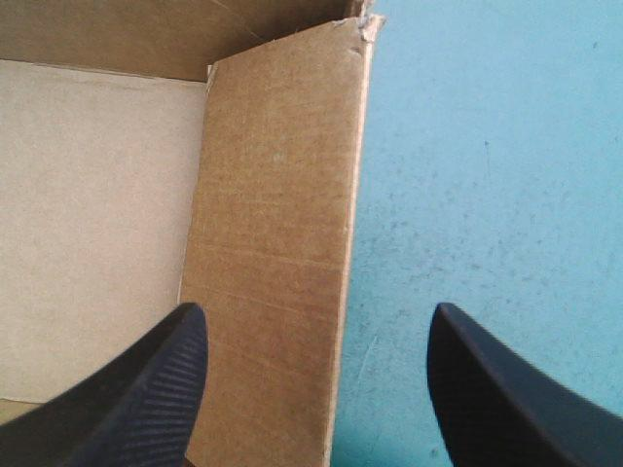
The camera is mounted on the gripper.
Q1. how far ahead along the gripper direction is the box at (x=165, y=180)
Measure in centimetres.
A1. ~15 cm

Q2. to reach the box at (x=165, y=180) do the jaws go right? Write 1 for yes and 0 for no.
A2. 0

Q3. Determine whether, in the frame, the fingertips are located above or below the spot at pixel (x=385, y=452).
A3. above

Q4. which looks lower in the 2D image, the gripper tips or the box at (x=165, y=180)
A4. the gripper tips

